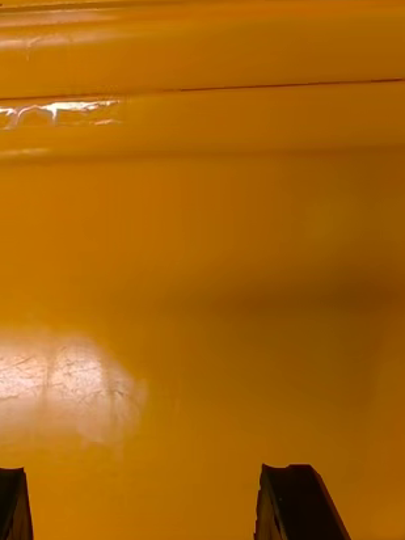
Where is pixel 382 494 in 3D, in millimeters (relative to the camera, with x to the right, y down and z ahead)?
(89, 112, 272)

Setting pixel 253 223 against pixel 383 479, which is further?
pixel 383 479

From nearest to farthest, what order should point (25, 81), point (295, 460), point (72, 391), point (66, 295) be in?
1. point (25, 81)
2. point (66, 295)
3. point (72, 391)
4. point (295, 460)

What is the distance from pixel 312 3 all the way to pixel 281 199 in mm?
68

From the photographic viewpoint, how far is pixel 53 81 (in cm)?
11.4

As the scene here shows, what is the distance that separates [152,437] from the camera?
245mm

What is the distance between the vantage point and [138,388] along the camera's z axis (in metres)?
0.232

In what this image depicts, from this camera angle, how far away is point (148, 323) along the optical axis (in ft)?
0.712

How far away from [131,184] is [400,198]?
10.1 cm

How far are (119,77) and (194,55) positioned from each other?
0.70 inches

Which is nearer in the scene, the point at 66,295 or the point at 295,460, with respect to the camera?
the point at 66,295

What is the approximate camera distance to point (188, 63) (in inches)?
4.52

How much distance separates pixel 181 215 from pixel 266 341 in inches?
2.68

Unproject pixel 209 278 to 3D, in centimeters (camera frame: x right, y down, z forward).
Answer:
(0.2, 0.3, 21.0)

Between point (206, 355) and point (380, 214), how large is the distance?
0.091 m

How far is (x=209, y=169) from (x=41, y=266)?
0.252ft

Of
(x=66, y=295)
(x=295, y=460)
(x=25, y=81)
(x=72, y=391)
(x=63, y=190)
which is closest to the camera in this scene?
(x=25, y=81)

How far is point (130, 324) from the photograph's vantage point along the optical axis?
217 mm

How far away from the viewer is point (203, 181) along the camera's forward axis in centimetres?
19.1

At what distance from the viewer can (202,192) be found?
193 millimetres

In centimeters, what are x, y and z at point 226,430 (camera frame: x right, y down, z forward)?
(1.0, 7.4, 24.7)

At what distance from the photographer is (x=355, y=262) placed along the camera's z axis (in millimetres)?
212

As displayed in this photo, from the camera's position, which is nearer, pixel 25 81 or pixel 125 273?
pixel 25 81
